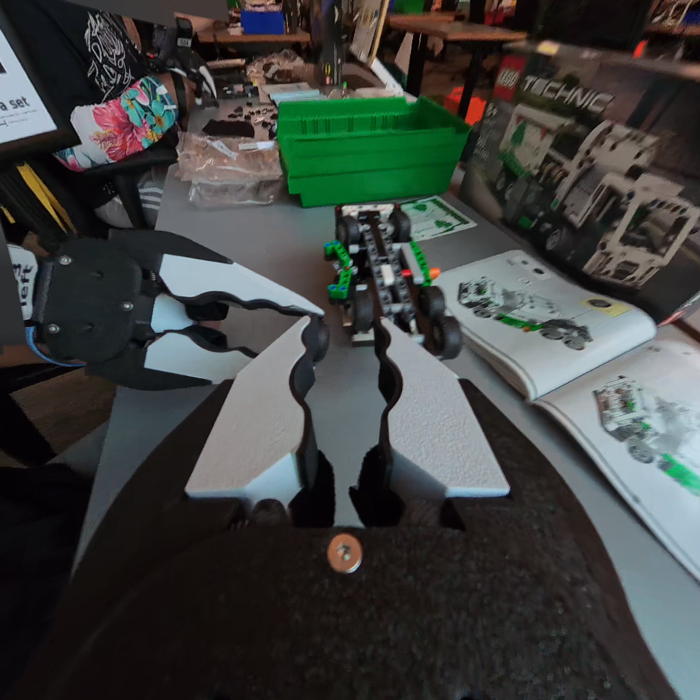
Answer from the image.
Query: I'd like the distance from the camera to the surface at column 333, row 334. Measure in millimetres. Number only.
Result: 316
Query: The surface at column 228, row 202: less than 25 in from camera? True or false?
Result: True
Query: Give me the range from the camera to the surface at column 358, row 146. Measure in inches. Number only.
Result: 17.2
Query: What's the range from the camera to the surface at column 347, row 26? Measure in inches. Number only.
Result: 55.0
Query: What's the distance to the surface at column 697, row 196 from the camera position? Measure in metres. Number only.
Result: 0.262
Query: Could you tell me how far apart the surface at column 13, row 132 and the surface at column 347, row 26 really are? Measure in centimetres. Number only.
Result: 164.1
